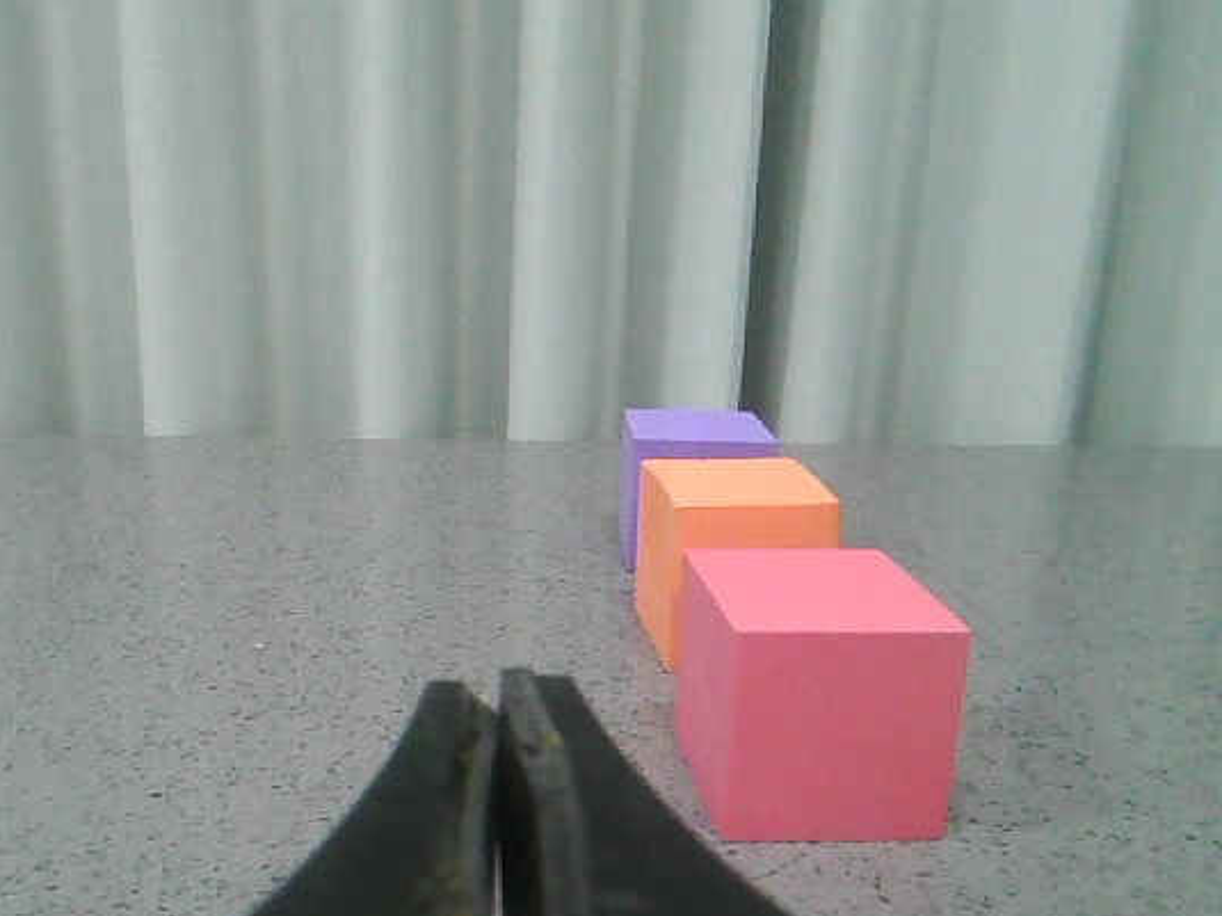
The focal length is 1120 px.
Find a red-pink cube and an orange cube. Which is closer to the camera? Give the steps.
Red-pink cube: pixel (823, 672), depth ≈ 28.2 cm
Orange cube: pixel (752, 501), depth ≈ 38.1 cm
Compare the depths: 28.2 < 38.1
Closer: red-pink cube
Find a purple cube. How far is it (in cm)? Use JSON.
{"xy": [656, 432], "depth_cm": 48.0}
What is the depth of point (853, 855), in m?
0.29
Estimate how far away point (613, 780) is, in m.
0.10
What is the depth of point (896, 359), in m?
0.74
